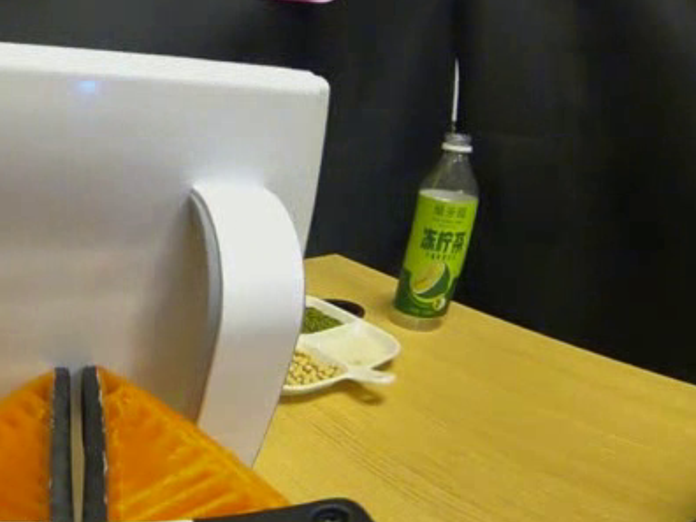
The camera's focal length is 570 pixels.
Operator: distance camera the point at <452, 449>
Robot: About 36.5 cm.
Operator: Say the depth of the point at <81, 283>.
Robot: About 13.2 cm.
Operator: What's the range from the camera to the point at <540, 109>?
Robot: About 95.4 cm.
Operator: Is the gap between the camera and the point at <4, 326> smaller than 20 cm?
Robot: Yes.
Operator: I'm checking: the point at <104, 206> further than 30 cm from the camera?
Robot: No.
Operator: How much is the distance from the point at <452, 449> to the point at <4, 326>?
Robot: About 31.8 cm.
